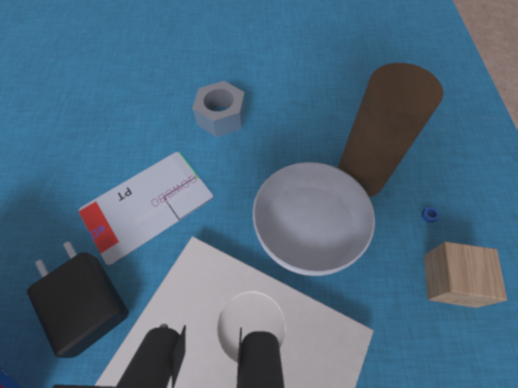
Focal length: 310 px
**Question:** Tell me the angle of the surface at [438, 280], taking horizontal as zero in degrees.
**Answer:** 90

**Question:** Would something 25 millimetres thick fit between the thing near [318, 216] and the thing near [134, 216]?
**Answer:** yep

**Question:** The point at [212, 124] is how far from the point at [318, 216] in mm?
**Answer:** 110

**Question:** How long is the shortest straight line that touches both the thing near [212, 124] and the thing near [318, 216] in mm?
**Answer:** 66

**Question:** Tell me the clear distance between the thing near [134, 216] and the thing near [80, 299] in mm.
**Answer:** 3

